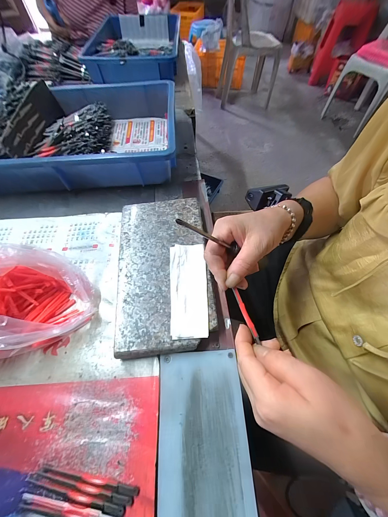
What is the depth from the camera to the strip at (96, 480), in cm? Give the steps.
Edge pixels: (42, 467), (139, 493)
Physical span across the line of sight ~ 10.2 cm
Span in the image = sqrt((139 - 42)**2 + (493 - 467)**2) = 100 px
Focal length ~ 210 px
Depth = focal length * physical span / span in the image = 210 * 10.2 / 100 = 21.4 cm
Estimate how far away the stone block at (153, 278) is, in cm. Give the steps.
Edge pixels: (161, 201), (157, 355)
Physical span across the line of sight ~ 23.7 cm
Span in the image = sqrt((161 - 157)**2 + (355 - 201)**2) = 154 px
Depth = focal length * physical span / span in the image = 210 * 23.7 / 154 = 32.3 cm
